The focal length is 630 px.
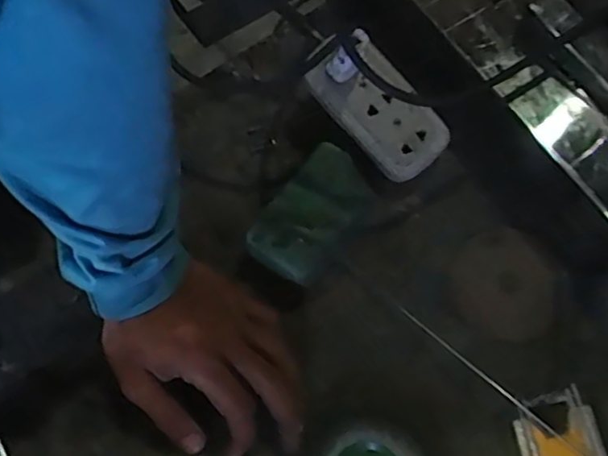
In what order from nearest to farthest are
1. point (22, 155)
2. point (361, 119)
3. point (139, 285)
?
point (22, 155), point (139, 285), point (361, 119)

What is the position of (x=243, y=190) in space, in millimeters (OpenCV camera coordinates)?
(-47, -29, 498)

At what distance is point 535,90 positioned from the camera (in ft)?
1.45

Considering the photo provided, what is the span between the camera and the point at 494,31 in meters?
0.47

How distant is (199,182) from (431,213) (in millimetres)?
178

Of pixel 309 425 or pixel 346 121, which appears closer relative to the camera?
pixel 309 425

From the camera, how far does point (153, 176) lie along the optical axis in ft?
1.19

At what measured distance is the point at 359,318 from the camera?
0.46m

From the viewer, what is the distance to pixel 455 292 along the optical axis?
1.485 feet

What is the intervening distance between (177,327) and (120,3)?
21.6 cm

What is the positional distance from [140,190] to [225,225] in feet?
0.40

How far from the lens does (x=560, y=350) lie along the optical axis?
0.42 m

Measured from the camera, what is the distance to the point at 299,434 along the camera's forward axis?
422mm

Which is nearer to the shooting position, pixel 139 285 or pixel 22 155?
pixel 22 155

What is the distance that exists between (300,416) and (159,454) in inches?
3.91

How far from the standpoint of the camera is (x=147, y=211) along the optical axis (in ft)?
1.24

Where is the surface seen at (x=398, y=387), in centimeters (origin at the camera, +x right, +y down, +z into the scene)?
(6.5, 11.0, 43.7)

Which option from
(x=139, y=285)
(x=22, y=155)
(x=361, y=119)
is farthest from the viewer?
(x=361, y=119)

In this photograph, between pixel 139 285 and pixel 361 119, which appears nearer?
pixel 139 285

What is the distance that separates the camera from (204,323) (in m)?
0.42

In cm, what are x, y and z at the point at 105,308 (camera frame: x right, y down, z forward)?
(-12.9, 5.2, 42.1)

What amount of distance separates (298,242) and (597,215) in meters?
0.20

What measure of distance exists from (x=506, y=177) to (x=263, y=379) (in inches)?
9.55
